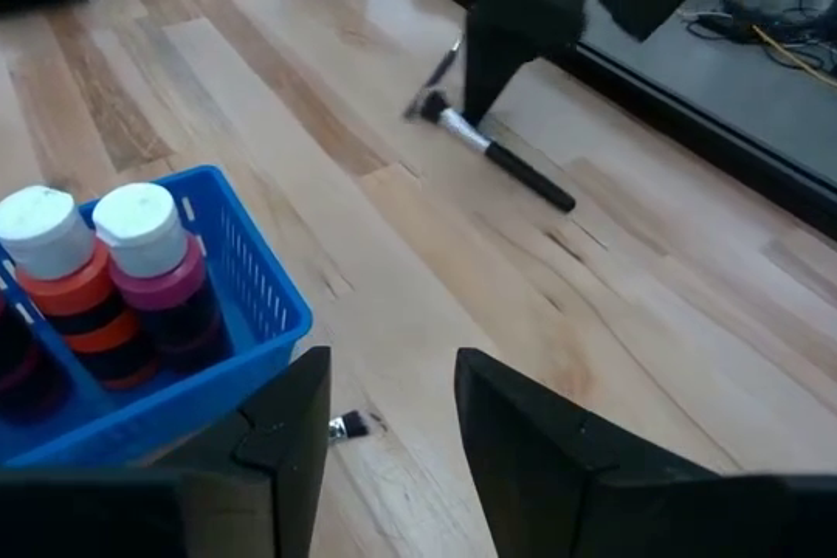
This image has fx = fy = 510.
- Horizontal alignment with the white cap at (135, 216) requires moving which way, left or right?
= left
- Where along the depth axis is the white cap at (135, 216), counting from the camera (centimetres)?
= 16.8
